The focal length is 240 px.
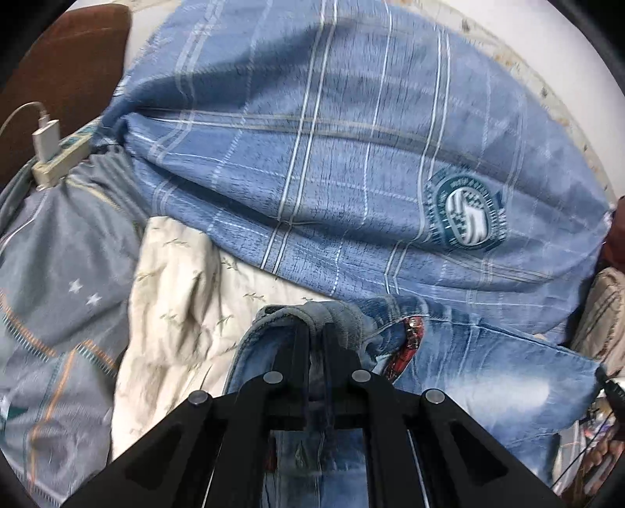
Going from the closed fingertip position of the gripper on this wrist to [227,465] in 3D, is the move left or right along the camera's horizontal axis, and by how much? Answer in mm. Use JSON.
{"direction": "left", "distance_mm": 19}

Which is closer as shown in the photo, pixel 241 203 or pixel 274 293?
pixel 241 203

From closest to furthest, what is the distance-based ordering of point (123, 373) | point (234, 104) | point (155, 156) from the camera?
point (123, 373), point (155, 156), point (234, 104)

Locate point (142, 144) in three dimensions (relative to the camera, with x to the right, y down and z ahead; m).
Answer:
(-0.207, -0.152, 0.210)

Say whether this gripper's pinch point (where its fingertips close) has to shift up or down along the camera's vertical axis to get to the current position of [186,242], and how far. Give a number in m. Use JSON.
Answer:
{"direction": "up", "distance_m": 0.060}

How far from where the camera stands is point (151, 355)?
6.99 inches

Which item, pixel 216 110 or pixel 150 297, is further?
pixel 216 110

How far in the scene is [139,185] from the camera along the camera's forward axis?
23.3 cm

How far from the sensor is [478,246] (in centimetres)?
28.7

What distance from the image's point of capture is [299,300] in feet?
0.965

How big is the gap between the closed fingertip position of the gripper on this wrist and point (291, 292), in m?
0.167

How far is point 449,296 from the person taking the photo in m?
0.318

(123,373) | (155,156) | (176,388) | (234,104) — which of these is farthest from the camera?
(234,104)

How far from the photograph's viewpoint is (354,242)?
30.1 cm

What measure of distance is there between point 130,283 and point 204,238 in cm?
9.7

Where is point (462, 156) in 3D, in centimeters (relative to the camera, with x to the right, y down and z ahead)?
(20.8, -15.4, 25.6)

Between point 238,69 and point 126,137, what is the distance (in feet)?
0.553

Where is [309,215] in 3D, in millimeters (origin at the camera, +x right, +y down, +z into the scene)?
(-2, -59, 261)

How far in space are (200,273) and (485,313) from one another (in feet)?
1.365

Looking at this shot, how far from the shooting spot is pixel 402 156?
264mm

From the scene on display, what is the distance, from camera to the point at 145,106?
195mm

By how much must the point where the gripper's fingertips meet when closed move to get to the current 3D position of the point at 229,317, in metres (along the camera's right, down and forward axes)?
(-0.089, 0.018, 0.118)

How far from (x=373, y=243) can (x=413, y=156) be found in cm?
12.7

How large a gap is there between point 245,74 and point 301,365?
11.79 inches

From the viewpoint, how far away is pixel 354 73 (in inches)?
8.47

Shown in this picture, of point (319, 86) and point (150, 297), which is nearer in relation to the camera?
point (150, 297)

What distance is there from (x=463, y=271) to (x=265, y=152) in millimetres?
322
